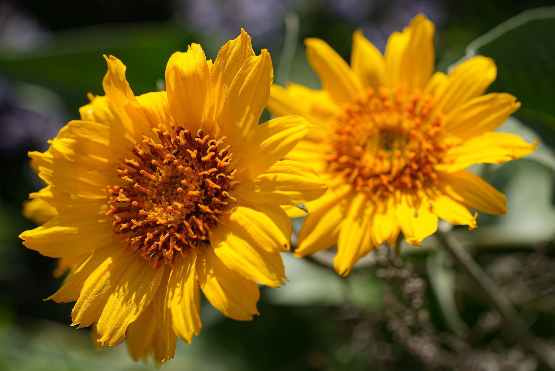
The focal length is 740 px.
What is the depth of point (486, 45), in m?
0.205
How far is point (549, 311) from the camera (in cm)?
25.9
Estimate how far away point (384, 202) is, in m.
0.193
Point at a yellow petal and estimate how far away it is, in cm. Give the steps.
Pixel: (486, 150)
Opposite edges: (434, 167), (536, 140)
Apparent size = √((536 - 434)² + (167 - 140)²) = 106 px
Physical size ≈ 2.6 cm
Distance = focal length · physical size / apparent size = 740 · 2.6 / 106 = 18.2 cm
